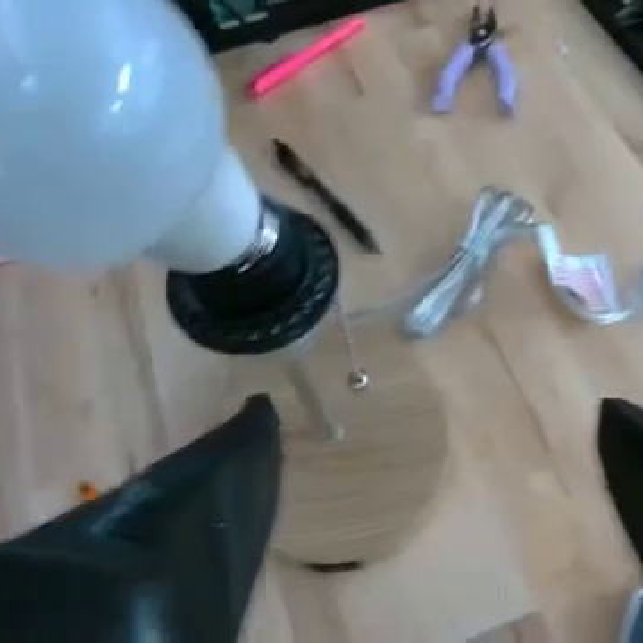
> If this photo were rotated 180 degrees, which side would the white bulb be on, left or right? Answer in JSON.
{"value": "right"}
> Do you agree or disagree: the gripper isn't to the left of the white bulb in the wrist camera image. Answer in JSON.
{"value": "agree"}
